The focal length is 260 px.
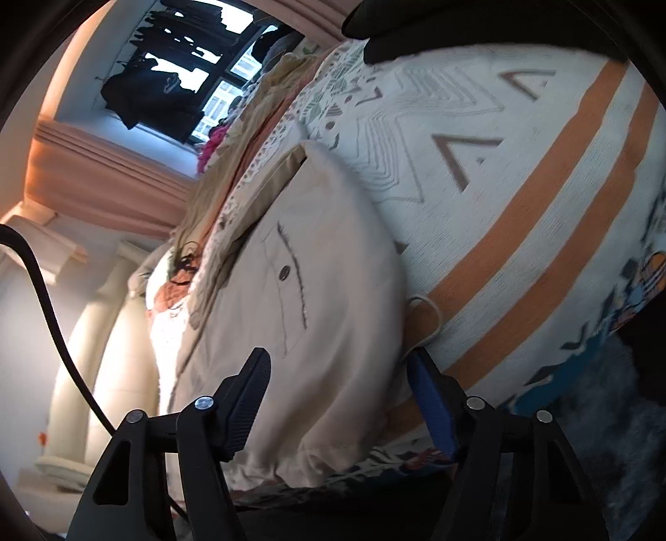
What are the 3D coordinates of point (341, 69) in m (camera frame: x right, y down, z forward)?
(0.013, -0.532, 0.459)

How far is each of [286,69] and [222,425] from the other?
141.3 cm

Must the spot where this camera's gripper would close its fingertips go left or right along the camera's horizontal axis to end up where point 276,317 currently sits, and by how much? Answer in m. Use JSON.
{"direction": "left", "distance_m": 0.050}

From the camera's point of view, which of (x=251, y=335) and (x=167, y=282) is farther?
(x=167, y=282)

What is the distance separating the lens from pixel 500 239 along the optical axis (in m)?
0.090

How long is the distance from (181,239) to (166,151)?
1053mm

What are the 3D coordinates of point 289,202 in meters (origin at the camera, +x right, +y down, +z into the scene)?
(-0.054, -0.099, 0.283)

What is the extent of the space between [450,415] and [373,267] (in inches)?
3.05

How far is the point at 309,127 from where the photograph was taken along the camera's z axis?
39.6cm

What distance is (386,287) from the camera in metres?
0.116

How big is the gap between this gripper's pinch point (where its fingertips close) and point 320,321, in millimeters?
28

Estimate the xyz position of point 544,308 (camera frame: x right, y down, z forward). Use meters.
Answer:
(0.082, 0.009, 0.076)

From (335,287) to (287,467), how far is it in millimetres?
110

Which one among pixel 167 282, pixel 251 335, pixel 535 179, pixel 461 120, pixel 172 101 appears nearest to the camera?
pixel 535 179

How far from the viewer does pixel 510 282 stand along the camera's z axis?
0.278ft

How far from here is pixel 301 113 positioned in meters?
0.530

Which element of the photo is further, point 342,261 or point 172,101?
point 172,101

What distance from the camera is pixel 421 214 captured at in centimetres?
12.5

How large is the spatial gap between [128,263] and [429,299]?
2217 mm

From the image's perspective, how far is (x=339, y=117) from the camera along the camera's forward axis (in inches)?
10.85

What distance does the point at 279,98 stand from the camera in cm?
89.1

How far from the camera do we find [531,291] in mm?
79

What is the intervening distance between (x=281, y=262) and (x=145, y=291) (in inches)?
64.93

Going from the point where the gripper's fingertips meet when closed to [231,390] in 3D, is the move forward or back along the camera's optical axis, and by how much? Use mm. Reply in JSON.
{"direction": "back", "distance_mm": 45}

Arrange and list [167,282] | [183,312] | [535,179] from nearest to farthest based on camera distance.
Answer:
[535,179], [183,312], [167,282]

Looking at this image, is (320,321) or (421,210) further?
(320,321)

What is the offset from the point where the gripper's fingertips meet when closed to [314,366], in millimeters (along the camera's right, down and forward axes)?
(-13, 6, 4)
